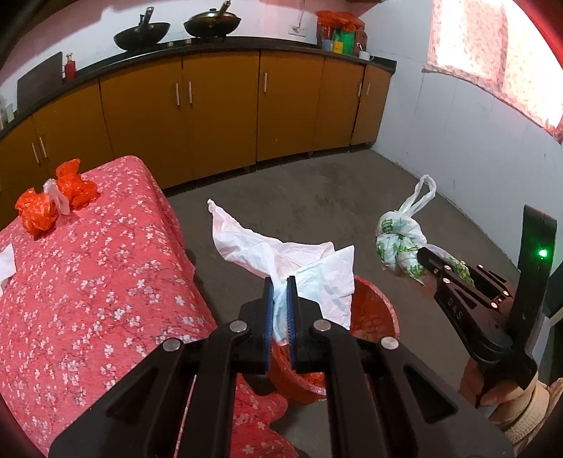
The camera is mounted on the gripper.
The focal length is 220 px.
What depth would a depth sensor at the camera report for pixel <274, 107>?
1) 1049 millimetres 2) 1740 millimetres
1) 1049 millimetres
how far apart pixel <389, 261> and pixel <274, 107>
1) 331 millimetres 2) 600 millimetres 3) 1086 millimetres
3) 1086 millimetres
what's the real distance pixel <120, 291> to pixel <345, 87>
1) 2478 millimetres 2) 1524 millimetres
2) 1524 millimetres
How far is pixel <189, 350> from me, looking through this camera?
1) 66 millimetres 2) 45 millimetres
1) 66 millimetres
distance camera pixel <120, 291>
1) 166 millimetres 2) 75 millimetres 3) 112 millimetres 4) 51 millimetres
1) 166 millimetres
